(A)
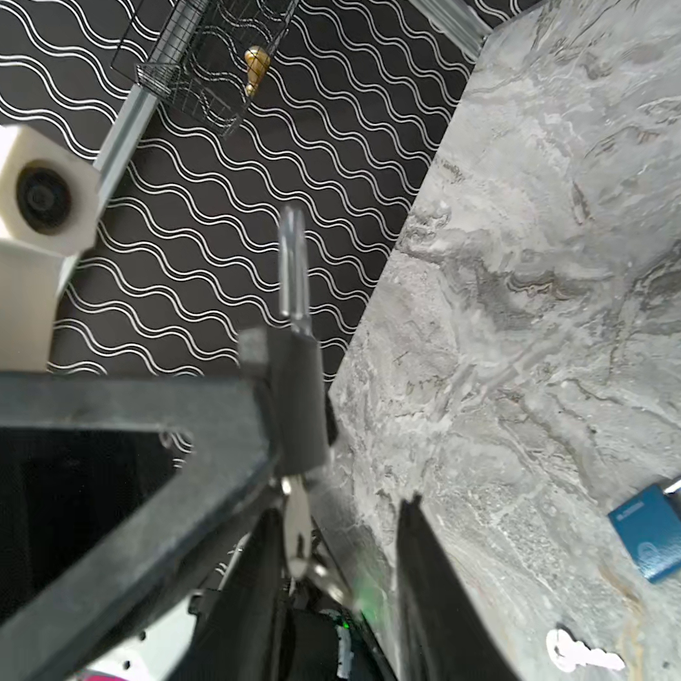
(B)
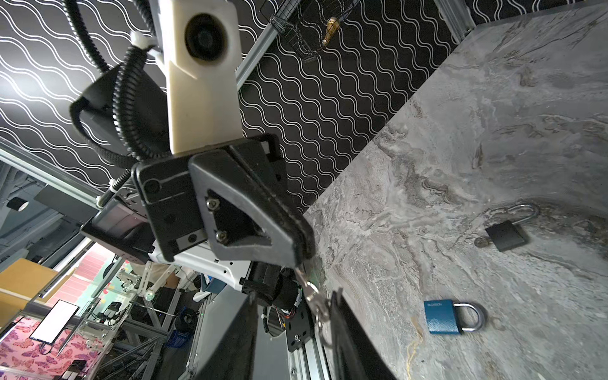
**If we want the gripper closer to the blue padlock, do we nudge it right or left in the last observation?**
right

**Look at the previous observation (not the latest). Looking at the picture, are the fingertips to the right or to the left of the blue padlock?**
left

